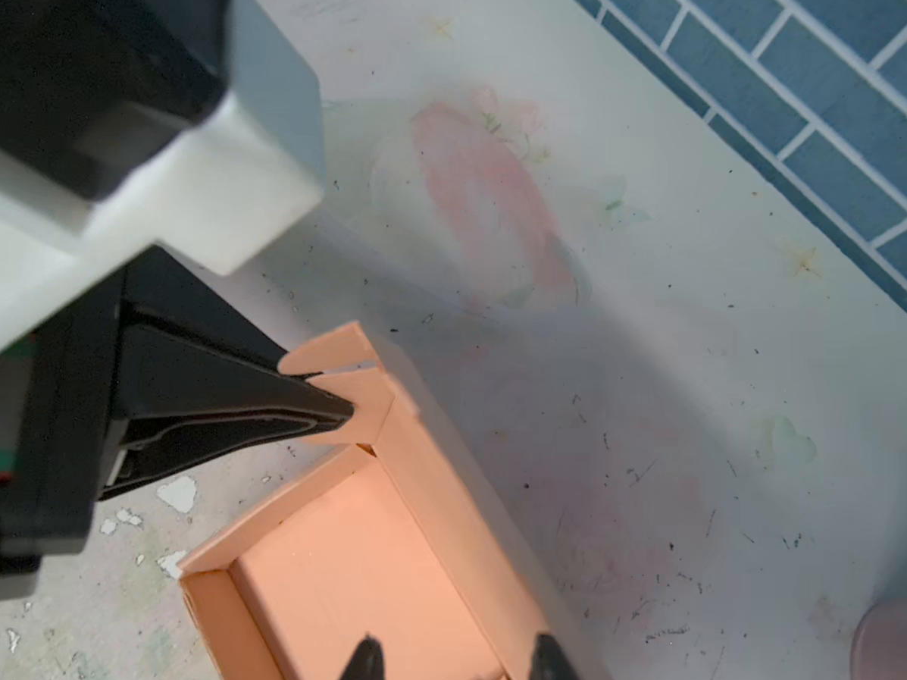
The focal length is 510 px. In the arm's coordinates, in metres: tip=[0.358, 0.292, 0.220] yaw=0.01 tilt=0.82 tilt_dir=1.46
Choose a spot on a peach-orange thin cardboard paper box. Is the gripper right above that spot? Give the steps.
Peach-orange thin cardboard paper box: pixel (383, 549)
Where the gripper would land: (397, 598)
Error right in the image ~ -0.009 m
Error up in the image ~ 0.024 m
Image right, in the arm's axes = (cos(yaw), sin(yaw)) = (cos(0.01), sin(0.01)) = (1.000, 0.010)
Image up, in the arm's axes = (-sin(yaw), cos(yaw)) = (-0.010, 1.000)
Move = error right * image right + error up * image up = -0.009 * (1.000, 0.010) + 0.024 * (-0.010, 1.000) = (-0.009, 0.024) m
Goal = tip + move = (0.358, 0.292) + (-0.009, 0.024) = (0.349, 0.316) m
Length of the move = sqrt((-0.009)**2 + 0.024**2) = 0.026 m
Lined up (within 0.02 m)? 0.026 >= 0.02, so no
